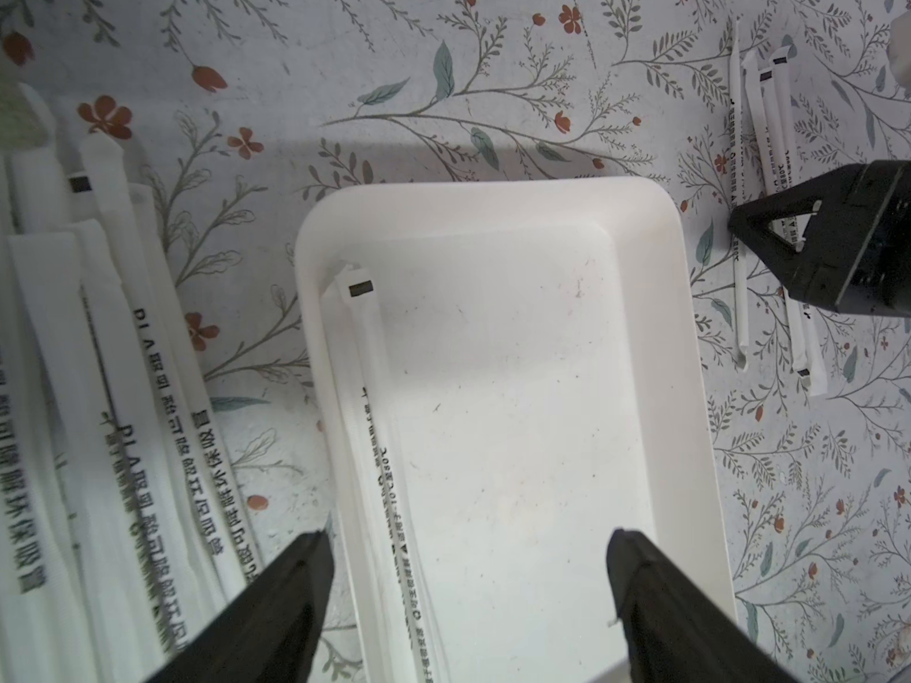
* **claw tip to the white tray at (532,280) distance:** 133 millimeters.
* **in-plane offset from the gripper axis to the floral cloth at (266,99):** 88 millimeters left, 96 millimeters up.
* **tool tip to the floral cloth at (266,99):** 179 millimeters.
